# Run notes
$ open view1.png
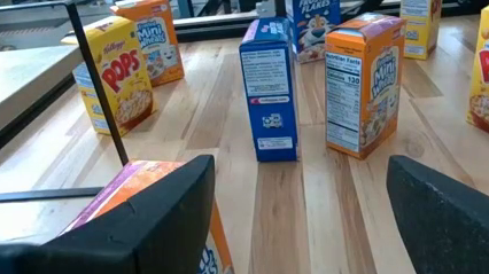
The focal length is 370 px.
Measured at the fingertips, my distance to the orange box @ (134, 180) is 92 mm.
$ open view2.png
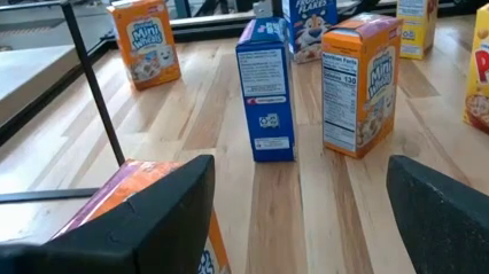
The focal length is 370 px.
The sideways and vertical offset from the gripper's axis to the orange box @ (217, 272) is 39 mm to the left and 91 mm down.
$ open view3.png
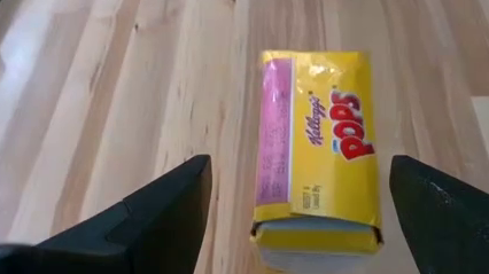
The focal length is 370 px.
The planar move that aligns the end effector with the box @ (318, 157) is 4 mm to the right and 2 mm up.
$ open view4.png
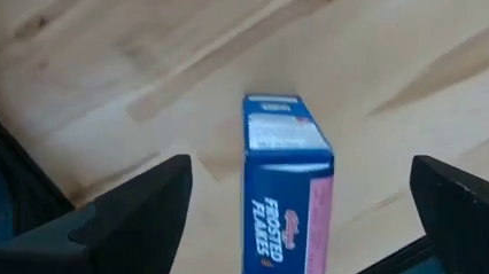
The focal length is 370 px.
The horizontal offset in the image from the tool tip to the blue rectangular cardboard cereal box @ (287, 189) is 4 mm to the left.
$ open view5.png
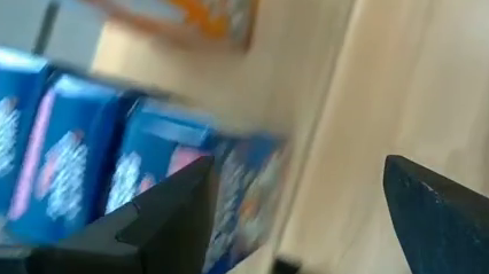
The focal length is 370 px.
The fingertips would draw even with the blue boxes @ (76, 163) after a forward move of 39 mm.
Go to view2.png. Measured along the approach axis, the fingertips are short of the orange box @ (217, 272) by 56 mm.
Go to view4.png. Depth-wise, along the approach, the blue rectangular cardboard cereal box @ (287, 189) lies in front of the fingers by 45 mm.
